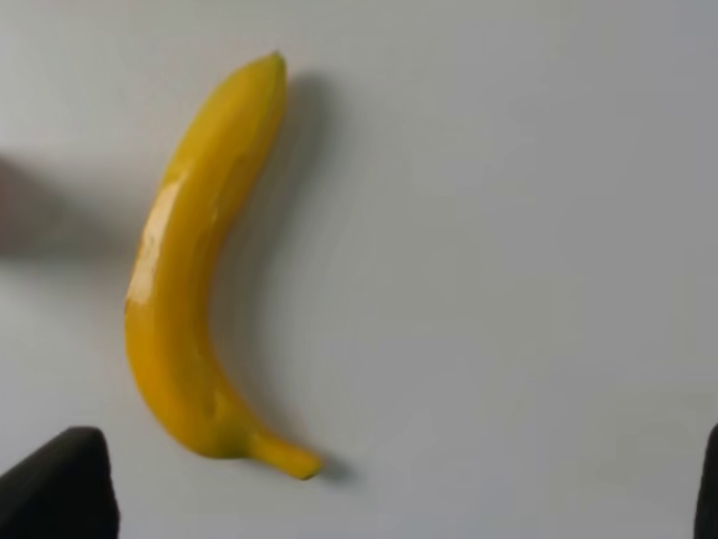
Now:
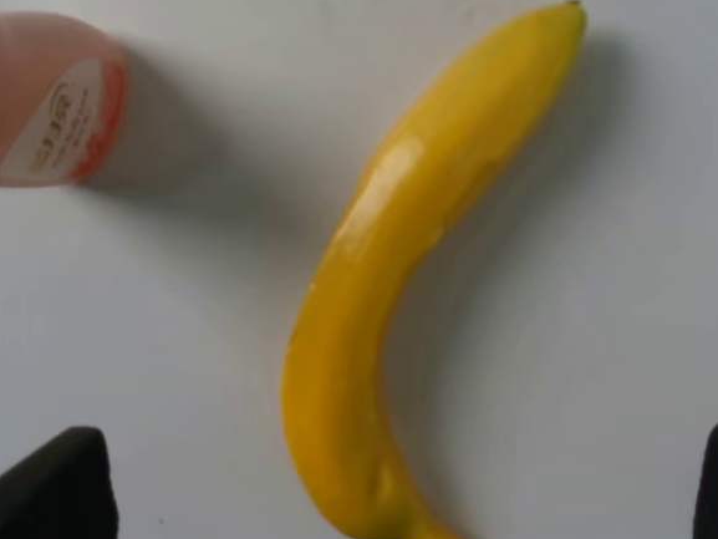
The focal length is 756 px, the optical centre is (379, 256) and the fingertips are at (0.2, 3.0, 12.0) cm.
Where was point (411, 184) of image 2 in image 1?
[188, 185]
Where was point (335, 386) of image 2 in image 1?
[162, 332]
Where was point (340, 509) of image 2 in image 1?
[188, 431]
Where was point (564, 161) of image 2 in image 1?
[306, 161]
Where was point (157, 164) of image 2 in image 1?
[20, 232]
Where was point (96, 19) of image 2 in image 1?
out of view
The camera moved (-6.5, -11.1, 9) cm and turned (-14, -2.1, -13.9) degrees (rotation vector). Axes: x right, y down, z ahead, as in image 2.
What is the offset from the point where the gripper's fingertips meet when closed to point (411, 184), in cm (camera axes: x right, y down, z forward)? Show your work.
Match in image 1: (188, 185)
Lens distortion: small
With the camera's turn undone = (188, 185) rotated by (14, 2.1, 13.9) degrees = (253, -51)
Shift in y = -51 - 184 = -235 px
Pixels from centre = -51 - 256 = -307 px
Depth = (focal length · move down - pixels from centre · move ahead) / shift = (756 · (-11.1) - (-307) · 9) / (-235) = (-8391.6 - (-2763)) / (-235) = -5628.6 / (-235) = 24.0 cm
Right of the camera = (x - centre x) · depth / focal length = (411 - 379) · 24.0 / 756 = 1.0 cm
Down from the camera = (y - centre y) · depth / focal length = (184 - 256) · 24.0 / 756 = -2.3 cm
From the fingertips = (right, down, depth) - fingertips = (1.0, -2.3, 24.0) - (0.2, 3.0, 12.0) = (0.8, -5.3, 12.0) cm
Would closing now pinch that exact spot? no
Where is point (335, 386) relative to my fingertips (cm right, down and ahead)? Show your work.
Match in image 1: (162, 332)
Lens distortion: small
With the camera's turn undone = (162, 332) rotated by (14, 2.1, 13.9) degrees = (199, 97)
Shift in y = 97 - 386 = -289 px
Pixels from centre = 97 - 256 = -159 px
Depth = (focal length · move down - pixels from centre · move ahead) / shift = (756 · (-11.1) - (-159) · 9) / (-289) = (-8391.6 - (-1431)) / (-289) = -6960.6 / (-289) = 24.1 cm
Right of the camera = (x - centre x) · depth / focal length = (335 - 379) · 24.1 / 756 = -1.4 cm
Down from the camera = (y - centre y) · depth / focal length = (386 - 256) · 24.1 / 756 = 4.1 cm
From the fingertips = (right, down, depth) - fingertips = (-1.4, 4.1, 24.1) - (0.2, 3.0, 12.0) = (-1.6, 1.1, 12.1) cm
Would closing now pinch that exact spot? no
